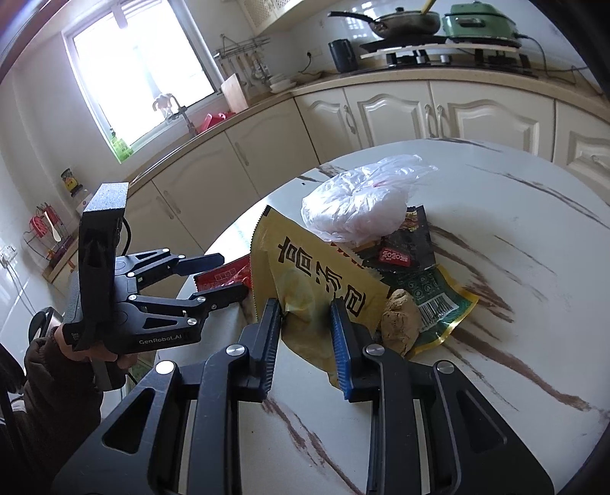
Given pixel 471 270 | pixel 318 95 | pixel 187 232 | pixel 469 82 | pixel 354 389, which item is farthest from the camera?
pixel 187 232

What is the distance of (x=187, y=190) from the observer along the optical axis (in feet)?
3.50

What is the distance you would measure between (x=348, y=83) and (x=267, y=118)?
20.09 inches

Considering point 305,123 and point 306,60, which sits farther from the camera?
point 306,60

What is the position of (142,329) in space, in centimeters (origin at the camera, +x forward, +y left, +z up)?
(13.2, 11.5, -6.0)

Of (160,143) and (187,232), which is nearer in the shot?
(187,232)

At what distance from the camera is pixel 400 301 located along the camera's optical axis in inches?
5.29

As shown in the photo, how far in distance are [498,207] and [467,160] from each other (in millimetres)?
113

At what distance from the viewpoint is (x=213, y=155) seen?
3.512 ft

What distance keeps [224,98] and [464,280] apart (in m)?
1.77

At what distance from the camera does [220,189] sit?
1168 millimetres

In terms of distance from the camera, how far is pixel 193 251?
3.991 feet

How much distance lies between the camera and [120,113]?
1.14 meters

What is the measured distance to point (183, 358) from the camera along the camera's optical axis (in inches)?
7.32

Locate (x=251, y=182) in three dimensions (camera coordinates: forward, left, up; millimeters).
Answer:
(1253, 282, 348)

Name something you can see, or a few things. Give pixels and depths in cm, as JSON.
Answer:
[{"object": "yellow bag", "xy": [317, 274], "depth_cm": 12.0}, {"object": "plastic bag", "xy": [358, 206], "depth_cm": 16.2}]

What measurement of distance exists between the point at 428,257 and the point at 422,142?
10.54 inches

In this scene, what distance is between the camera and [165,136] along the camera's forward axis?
1315mm
